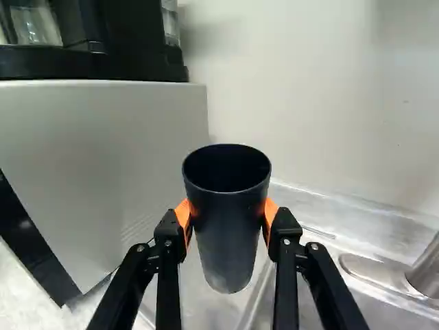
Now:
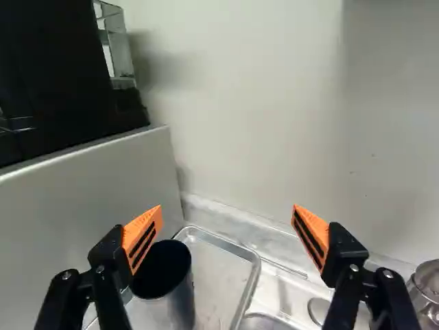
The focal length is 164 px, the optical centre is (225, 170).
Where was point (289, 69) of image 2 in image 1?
[324, 23]
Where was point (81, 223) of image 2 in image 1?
[133, 150]
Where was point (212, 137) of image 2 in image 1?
[243, 100]
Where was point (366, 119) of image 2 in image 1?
[398, 64]
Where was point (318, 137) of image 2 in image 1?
[351, 87]
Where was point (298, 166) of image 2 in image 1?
[329, 121]
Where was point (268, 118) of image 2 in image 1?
[301, 73]
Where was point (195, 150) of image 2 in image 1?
[224, 115]
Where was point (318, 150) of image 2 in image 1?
[351, 101]
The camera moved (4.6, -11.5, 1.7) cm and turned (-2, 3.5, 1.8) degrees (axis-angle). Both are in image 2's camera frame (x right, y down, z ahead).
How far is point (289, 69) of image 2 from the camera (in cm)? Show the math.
Match in image 1: (324, 23)
Lens distortion: too large to triangulate
Estimated depth ≈ 27.2 cm
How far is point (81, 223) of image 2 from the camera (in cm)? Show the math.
Match in image 1: (133, 150)
Lens distortion: small
Without the rotation = (133, 150) rotated by (2, -3.5, -1.8) degrees = (118, 146)
Disparity in y = 146 - 223 = -77 px
Pixels from centre = 146 - 170 = -24 px
Depth = (focal length · move down - pixels from centre · move ahead) / disparity = (164 · (-11.5) - (-24) · 1.7) / (-77) = (-1886 - (-40.8)) / (-77) = -1845.2 / (-77) = 24.0 cm
